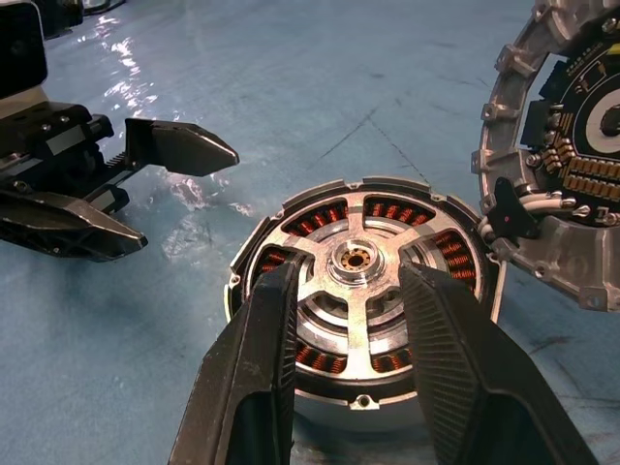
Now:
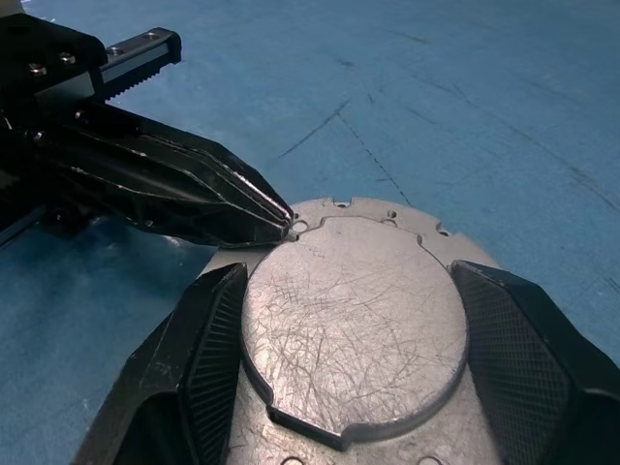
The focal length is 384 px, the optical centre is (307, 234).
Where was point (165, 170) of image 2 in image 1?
moved
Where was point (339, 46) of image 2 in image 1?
[373, 62]
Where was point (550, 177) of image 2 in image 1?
hidden
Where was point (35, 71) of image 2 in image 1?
moved
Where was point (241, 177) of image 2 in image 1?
moved
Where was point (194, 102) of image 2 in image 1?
[253, 126]
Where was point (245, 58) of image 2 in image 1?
[293, 86]
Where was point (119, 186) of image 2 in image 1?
moved
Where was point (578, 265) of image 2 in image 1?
hidden
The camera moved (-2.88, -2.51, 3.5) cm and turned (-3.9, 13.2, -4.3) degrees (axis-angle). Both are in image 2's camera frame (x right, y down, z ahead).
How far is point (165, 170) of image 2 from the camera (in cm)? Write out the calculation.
Match in image 1: it moved, so can't triangulate
Depth by eye ≈ 10.6 cm
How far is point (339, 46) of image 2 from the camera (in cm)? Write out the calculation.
Match in image 1: (373, 62)
Lens distortion: small
Corrected for the turn = (373, 62) rotated by (3.9, -13.2, 4.3) degrees = (298, 35)
Shift in x = 298 - 339 = -41 px
Pixels from centre = 298 - 307 = -9 px
Depth = (focal length × move right - pixels from centre × move ahead) / shift = (384 × (-2.88) - (-9) × 3.5) / (-41) = (-1105.92 - (-31.5)) / (-41) = -1074.42 / (-41) = 26.2 cm
